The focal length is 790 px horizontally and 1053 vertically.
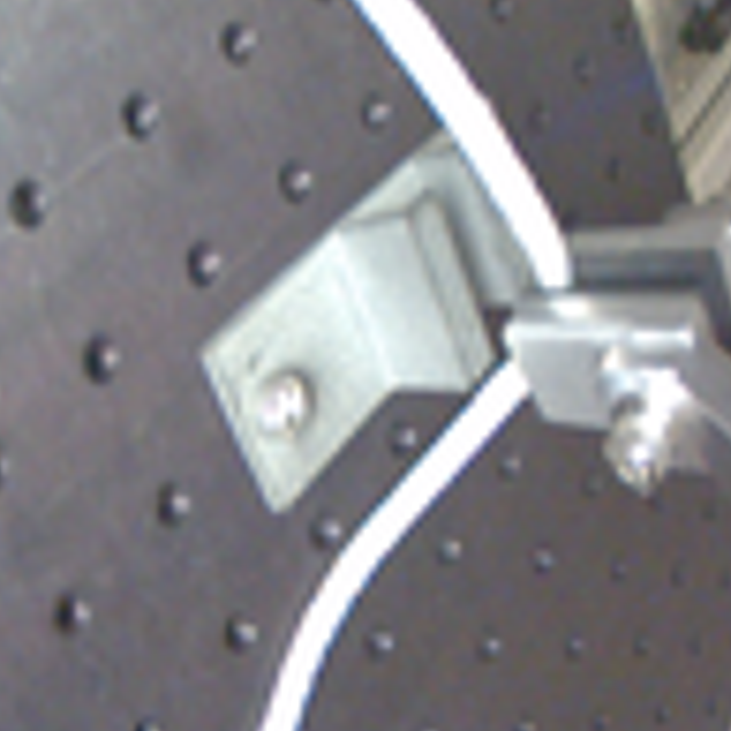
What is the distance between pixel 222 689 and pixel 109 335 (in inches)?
2.15

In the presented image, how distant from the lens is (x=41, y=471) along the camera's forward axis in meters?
0.126

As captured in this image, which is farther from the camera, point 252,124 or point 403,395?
point 403,395

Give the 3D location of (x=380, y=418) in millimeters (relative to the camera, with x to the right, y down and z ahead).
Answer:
(3, 8, 168)

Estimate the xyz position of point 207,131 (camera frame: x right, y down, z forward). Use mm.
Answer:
(-30, -33, 144)

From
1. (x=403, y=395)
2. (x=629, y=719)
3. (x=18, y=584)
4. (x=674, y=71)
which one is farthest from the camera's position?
(x=674, y=71)

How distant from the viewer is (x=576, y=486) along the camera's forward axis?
0.205 meters

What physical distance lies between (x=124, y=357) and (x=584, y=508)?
128mm

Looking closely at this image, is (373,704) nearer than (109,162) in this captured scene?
No

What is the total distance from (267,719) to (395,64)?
0.107 m

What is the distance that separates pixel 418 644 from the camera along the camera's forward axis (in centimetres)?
17.4

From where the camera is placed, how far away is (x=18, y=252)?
124 mm

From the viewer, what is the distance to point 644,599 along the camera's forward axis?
22.5 centimetres

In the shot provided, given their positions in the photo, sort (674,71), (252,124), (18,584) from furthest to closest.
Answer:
(674,71) → (252,124) → (18,584)

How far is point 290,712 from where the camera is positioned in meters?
0.147

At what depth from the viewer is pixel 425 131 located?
0.175 meters

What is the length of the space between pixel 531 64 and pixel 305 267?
0.082 meters

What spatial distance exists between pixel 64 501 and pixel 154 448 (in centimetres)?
1.8

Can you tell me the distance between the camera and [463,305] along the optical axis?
0.145 metres

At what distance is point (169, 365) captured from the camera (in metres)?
0.140

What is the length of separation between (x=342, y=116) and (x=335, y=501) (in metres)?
0.060

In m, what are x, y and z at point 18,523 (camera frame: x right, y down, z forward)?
(-0.058, 0.020, 0.124)

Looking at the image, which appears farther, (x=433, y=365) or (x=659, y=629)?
(x=659, y=629)
